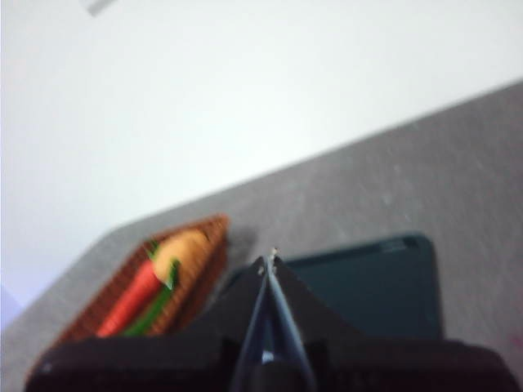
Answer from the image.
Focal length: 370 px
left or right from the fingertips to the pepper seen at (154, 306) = left
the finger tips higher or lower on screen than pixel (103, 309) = higher
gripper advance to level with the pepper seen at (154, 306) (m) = 0.301
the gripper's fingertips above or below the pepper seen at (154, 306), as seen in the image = above
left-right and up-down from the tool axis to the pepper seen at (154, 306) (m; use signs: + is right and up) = (-0.154, -0.253)
